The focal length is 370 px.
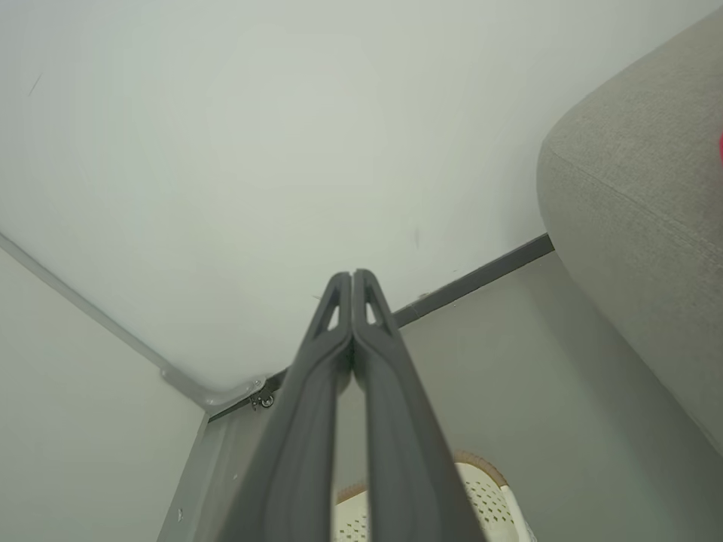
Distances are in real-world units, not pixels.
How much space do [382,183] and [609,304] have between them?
431 millimetres

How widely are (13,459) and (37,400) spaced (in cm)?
11.7

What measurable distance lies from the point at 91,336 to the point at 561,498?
98.9 centimetres

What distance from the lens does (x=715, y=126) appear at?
0.29 m

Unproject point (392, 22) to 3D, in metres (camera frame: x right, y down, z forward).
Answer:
(0.048, -0.386, 0.576)

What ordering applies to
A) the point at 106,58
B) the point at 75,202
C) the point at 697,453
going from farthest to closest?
the point at 75,202
the point at 106,58
the point at 697,453

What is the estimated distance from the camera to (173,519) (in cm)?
80.3

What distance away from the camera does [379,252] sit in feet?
2.67

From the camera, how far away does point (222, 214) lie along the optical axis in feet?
2.49

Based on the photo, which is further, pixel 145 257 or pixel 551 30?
pixel 145 257

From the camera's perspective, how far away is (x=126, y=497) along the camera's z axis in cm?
74.2

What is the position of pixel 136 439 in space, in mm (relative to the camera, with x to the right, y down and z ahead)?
(-521, 394, 820)

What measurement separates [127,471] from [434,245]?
83.0cm

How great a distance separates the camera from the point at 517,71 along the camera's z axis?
620mm

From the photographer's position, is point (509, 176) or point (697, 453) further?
point (509, 176)

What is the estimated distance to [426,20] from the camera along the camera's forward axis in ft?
1.89

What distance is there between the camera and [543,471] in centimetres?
52.7

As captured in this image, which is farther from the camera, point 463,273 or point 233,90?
point 463,273

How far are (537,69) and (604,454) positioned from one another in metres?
0.58

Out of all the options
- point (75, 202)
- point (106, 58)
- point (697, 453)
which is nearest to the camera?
point (697, 453)

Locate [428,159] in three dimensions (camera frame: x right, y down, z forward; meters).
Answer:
(0.122, -0.207, 0.702)

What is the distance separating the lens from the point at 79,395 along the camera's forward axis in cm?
76.0

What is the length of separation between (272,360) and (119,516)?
0.46 m
